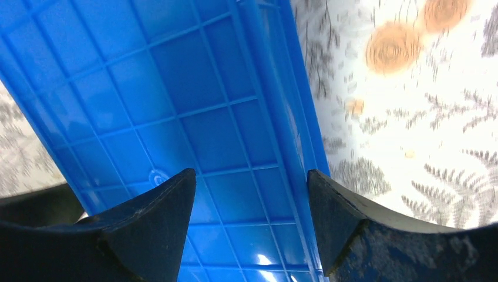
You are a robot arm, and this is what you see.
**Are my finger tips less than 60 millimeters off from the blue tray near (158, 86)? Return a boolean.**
false

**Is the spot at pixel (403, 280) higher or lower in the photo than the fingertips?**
lower

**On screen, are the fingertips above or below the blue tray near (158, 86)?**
below

